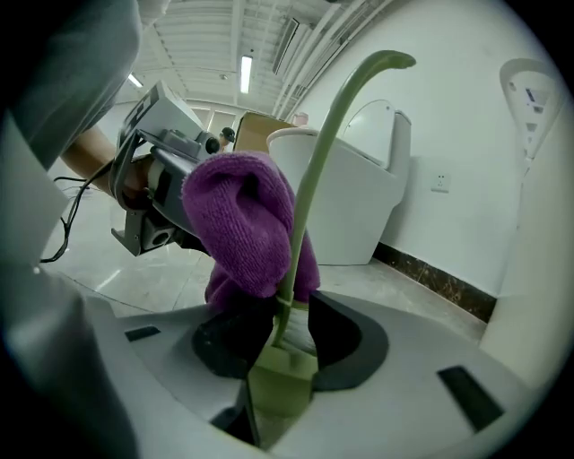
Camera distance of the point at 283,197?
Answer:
2.5 inches
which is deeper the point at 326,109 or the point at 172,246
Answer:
The point at 326,109
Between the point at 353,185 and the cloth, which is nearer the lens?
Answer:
The cloth
